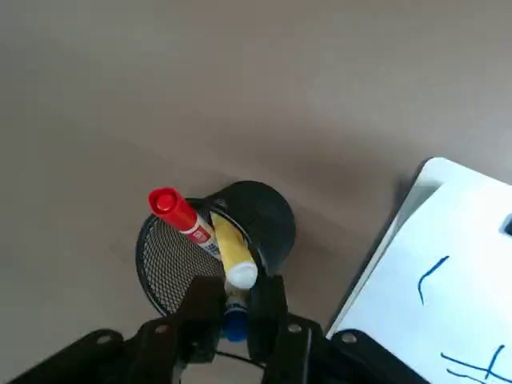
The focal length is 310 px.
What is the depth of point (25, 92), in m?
0.332
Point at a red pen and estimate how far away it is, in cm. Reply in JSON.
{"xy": [180, 215], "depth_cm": 15.6}
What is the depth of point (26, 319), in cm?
40.5
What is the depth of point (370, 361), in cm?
8.8
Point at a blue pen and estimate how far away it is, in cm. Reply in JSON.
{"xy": [233, 326], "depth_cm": 12.7}
